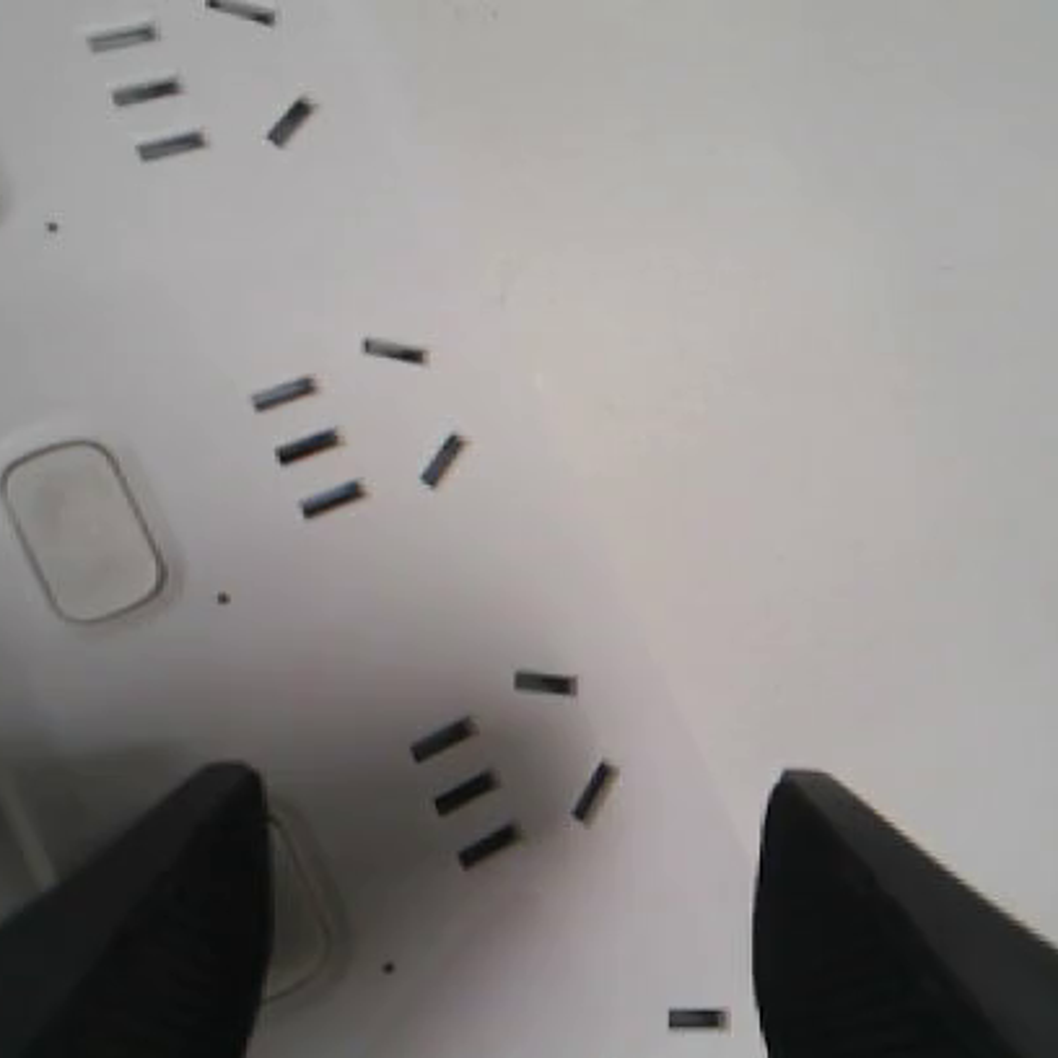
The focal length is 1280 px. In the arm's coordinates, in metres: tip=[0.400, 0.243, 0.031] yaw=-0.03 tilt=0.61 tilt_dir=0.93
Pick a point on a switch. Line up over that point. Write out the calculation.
Switch: at (296, 908)
Where the gripper would land: (445, 900)
Error right in the picture ≈ -0.016 m
Error up in the picture ≈ 0.001 m
Picture right, in the arm's axes = (cos(yaw), sin(yaw)) = (cos(-0.03), sin(-0.03)) = (1.000, -0.030)
Picture up, in the arm's axes = (-sin(yaw), cos(yaw)) = (0.030, 1.000)
Move = error right × picture right + error up × picture up = -0.016 × (1.000, -0.030) + 0.001 × (0.030, 1.000) = (-0.016, 0.001) m
Target = tip + move = (0.400, 0.243) + (-0.016, 0.001) = (0.384, 0.244) m
Length of the move = √((-0.016)² + 0.001²) = 0.016 m
Lined up before the move (within 0.02 m)? 0.016 < 0.02, so yes
